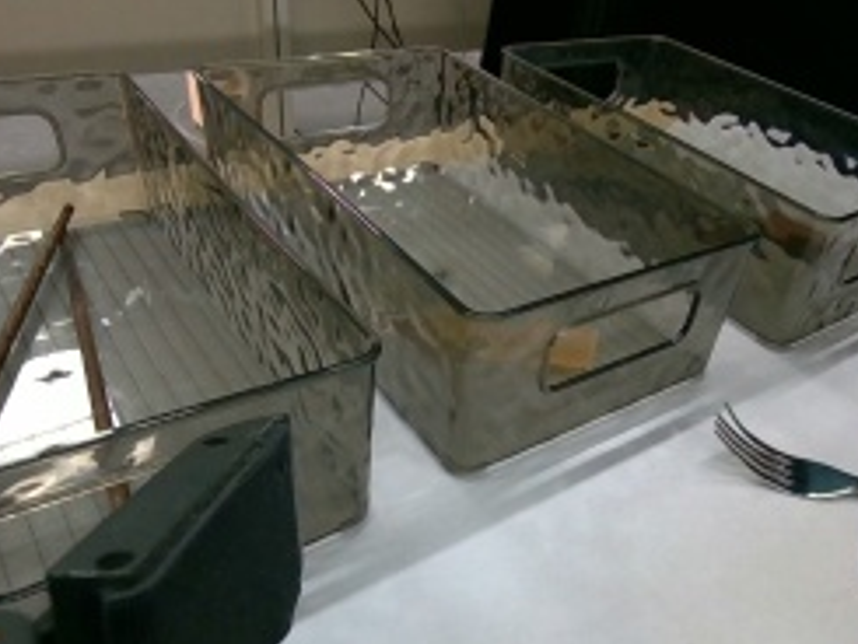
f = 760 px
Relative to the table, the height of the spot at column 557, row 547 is 0.000 m.
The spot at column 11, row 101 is 0.068 m above the table.
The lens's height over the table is 0.215 m.
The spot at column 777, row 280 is 0.035 m above the table.
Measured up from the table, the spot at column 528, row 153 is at 0.047 m.
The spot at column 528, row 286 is 0.000 m above the table.
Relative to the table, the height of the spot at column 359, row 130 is 0.031 m.
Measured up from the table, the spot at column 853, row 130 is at 0.069 m.
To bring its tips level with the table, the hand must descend 0.138 m.
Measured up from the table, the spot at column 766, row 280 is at 0.032 m.
